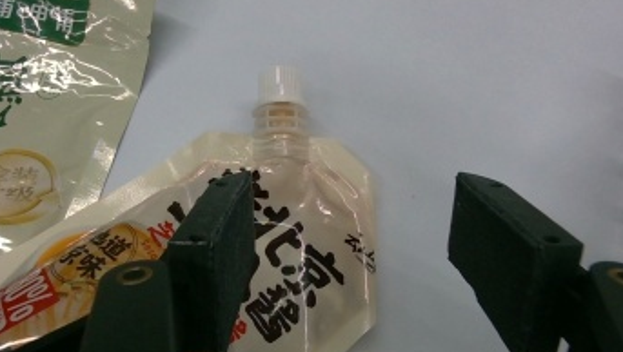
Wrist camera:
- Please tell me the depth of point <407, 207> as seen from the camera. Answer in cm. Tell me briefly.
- Seen from the camera, point <407, 207> lies at a depth of 15.5 centimetres.
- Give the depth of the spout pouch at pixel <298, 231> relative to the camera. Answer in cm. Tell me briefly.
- The spout pouch at pixel <298, 231> is at a depth of 14.7 centimetres.
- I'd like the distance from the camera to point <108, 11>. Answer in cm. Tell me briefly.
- Point <108, 11> is at a depth of 17.6 centimetres.
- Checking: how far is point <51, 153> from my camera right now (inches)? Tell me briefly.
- From where the picture was taken, point <51, 153> is about 5.9 inches away.
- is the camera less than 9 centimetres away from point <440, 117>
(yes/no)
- No.
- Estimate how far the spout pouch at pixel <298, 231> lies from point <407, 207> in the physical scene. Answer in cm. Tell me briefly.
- The real-world distance between point <407, 207> and the spout pouch at pixel <298, 231> is approximately 4.4 centimetres.
